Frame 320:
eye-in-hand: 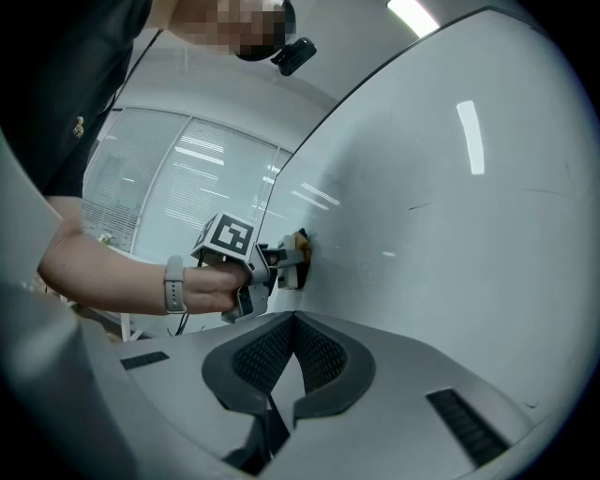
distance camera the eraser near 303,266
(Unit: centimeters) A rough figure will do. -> 28 centimetres
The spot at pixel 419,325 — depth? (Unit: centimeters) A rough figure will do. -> 9 centimetres
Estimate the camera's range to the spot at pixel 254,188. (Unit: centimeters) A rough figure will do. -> 135 centimetres
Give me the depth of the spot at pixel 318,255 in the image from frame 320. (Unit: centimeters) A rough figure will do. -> 27 centimetres
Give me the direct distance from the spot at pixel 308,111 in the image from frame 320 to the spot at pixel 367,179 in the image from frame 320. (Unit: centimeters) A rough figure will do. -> 232 centimetres
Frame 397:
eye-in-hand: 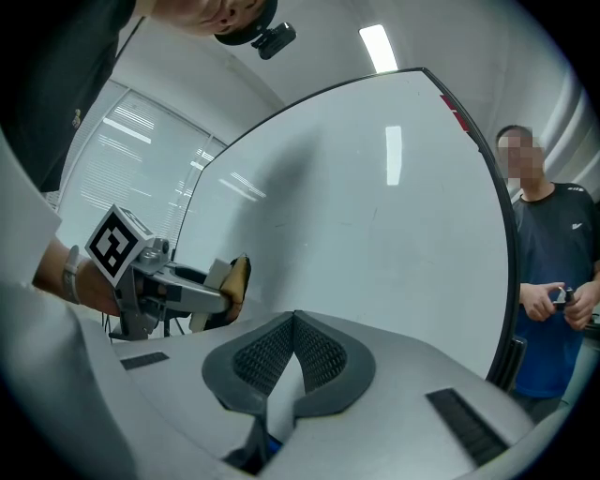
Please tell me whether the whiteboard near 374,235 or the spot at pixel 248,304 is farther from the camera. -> The spot at pixel 248,304
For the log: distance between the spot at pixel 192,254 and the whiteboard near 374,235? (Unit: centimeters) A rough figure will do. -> 65 centimetres
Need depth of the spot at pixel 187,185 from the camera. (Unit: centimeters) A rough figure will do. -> 108 centimetres
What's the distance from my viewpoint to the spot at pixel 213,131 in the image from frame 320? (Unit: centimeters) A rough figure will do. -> 117 centimetres
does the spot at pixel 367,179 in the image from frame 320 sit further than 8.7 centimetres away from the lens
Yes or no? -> Yes
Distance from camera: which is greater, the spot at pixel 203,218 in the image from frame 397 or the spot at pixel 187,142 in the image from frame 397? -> The spot at pixel 187,142 in the image from frame 397
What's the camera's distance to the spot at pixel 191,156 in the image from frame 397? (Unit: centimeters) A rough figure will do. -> 106 centimetres
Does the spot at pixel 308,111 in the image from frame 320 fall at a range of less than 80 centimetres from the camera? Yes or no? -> No
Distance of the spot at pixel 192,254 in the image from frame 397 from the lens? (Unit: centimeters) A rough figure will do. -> 51 centimetres
